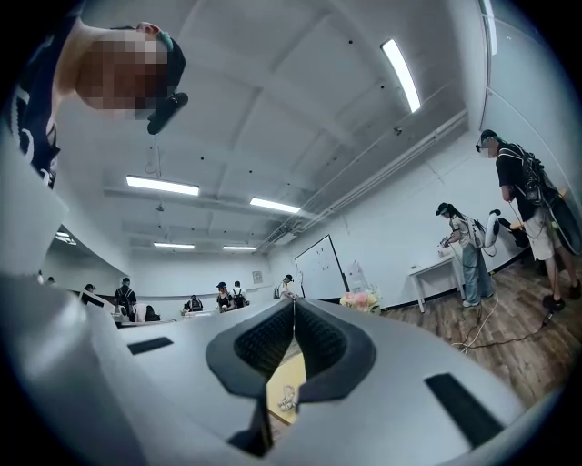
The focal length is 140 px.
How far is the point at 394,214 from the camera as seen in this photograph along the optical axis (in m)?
2.776

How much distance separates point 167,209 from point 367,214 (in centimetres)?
569.7

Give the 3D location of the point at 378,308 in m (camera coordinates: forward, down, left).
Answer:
(2.685, 1.832, -2.006)

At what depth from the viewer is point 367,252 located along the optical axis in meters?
3.212

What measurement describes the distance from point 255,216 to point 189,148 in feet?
8.264

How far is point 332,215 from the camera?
4.208 metres

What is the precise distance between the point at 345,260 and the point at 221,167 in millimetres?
3998

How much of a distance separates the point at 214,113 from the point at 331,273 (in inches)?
132.23

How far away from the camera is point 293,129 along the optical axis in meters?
2.472

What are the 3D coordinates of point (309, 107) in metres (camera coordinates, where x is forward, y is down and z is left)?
(2.099, -2.358, -0.307)

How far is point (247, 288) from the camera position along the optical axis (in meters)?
5.668

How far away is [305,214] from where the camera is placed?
177.54 inches

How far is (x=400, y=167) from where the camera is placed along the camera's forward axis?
265.6cm

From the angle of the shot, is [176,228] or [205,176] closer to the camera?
[205,176]

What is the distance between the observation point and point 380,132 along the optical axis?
2707 millimetres

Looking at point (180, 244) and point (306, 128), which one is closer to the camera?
point (306, 128)

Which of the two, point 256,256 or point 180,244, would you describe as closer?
point 180,244

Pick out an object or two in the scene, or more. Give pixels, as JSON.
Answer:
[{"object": "coiled cord", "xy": [285, 397]}]
